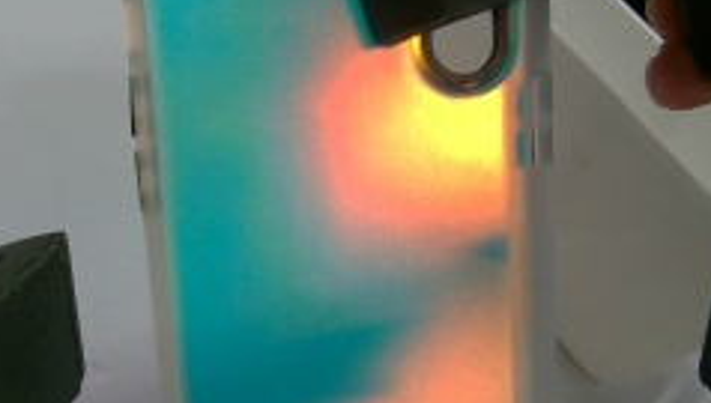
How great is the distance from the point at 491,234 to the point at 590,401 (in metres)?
0.187

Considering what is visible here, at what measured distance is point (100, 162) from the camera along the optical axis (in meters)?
0.223

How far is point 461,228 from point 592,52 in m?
0.237

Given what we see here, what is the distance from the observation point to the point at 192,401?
10.8 cm

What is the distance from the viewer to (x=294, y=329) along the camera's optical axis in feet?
0.364

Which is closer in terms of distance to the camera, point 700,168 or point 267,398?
point 267,398

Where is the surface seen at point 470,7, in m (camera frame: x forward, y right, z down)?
(0.104, 0.018, -0.030)

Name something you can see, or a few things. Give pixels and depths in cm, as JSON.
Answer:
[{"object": "case", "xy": [348, 279], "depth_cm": 11.3}]

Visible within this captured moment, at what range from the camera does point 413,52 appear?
0.112 meters

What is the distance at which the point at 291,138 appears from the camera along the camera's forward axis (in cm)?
11.1

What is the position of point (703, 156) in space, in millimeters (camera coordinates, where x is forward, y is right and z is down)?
(303, 157, -20)

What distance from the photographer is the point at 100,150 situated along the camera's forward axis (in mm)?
227

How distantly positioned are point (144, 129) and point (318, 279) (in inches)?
1.51

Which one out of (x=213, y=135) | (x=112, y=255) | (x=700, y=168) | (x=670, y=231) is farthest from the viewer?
(x=700, y=168)

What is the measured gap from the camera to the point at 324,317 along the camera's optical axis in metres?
0.112

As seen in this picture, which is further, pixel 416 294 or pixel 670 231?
pixel 670 231

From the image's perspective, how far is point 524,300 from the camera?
119 mm

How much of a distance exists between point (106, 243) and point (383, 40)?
5.24 inches
